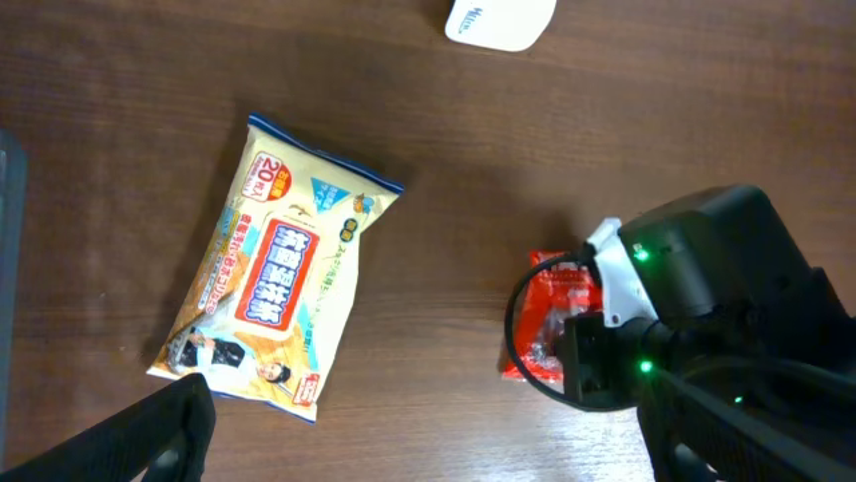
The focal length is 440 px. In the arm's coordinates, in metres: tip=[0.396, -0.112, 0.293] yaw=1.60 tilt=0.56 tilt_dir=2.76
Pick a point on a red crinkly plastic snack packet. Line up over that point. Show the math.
Red crinkly plastic snack packet: at (563, 293)
Spot straight below the gripper: (345, 297)
Gap right in the image ≈ 0.186 m
Gap up in the image ≈ 0.005 m
Image right, in the arm's axes = (cos(yaw), sin(yaw)) = (cos(1.60), sin(1.60)) = (-0.029, 1.000)
Image up, in the arm's axes = (-sin(yaw), cos(yaw)) = (-1.000, -0.029)
Move = gap right × image right + gap up × image up = 0.186 × (-0.029, 1.000) + 0.005 × (-1.000, -0.029) = (-0.010, 0.186) m
New position = tip + move = (0.396, -0.112) + (-0.010, 0.186) = (0.386, 0.074) m
Distance to move = √((-0.010)² + 0.186²) = 0.186 m
Lined up before moving (within 0.02 m)? 0.186 ≥ 0.02, so no
